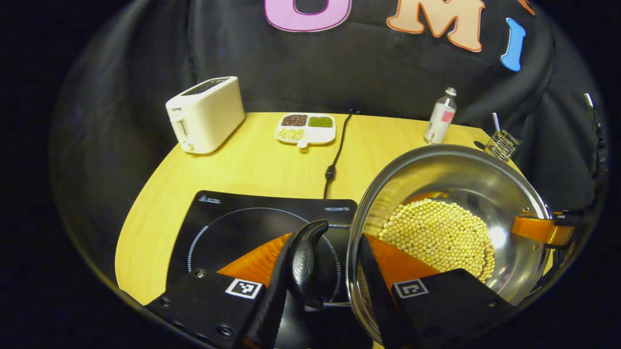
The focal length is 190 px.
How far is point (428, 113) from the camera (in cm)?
57.9
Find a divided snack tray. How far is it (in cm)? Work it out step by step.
Position in the image: (301, 134)
Edge pixels: (276, 130), (335, 130)
Apparent size = 335 - 276 = 59 px
Actual size ≈ 15.7 cm
Depth = focal length * actual size / apparent size = 190 * 15.7 / 59 = 50.6 cm
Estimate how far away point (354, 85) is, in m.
0.55
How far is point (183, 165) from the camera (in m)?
0.36
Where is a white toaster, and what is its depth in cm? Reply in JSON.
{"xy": [204, 109], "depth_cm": 33.6}
